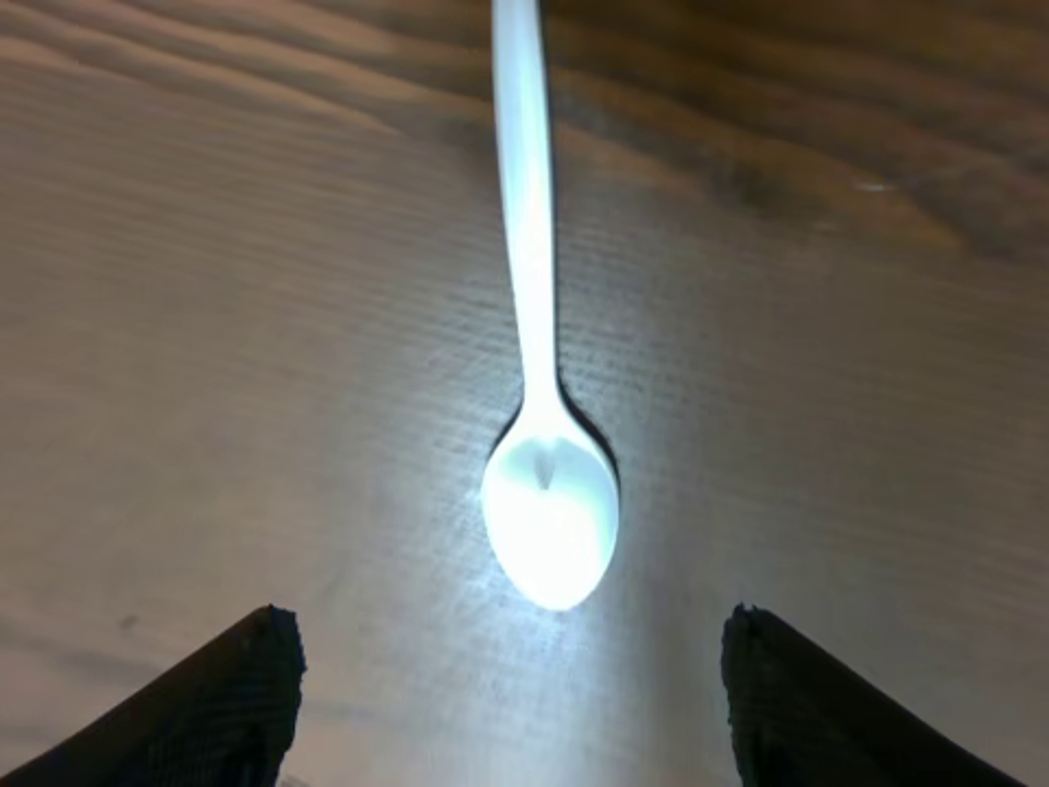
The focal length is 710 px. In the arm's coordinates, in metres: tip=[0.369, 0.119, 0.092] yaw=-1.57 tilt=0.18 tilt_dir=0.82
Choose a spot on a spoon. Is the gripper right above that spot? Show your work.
Spoon: pixel (549, 492)
Going straight down, the gripper lands at: (547, 402)
Gap right in the image: about 0.002 m
Gap up in the image: about -0.027 m
Image right, in the arm's axes = (cos(yaw), sin(yaw)) = (cos(-1.57), sin(-1.57)) = (0.001, -1.000)
Image up, in the arm's axes = (-sin(yaw), cos(yaw)) = (1.000, 0.001)
Move = gap right * image right + gap up * image up = 0.002 * (0.001, -1.000) + (-0.027) * (1.000, 0.001) = (-0.027, -0.002) m
Target = tip + move = (0.369, 0.119) + (-0.027, -0.002) = (0.342, 0.117) m
Distance to move = sqrt((-0.027)^2 + (-0.002)^2) = 0.027 m
Lined up (within 0.02 m)? 0.027 >= 0.02, so no
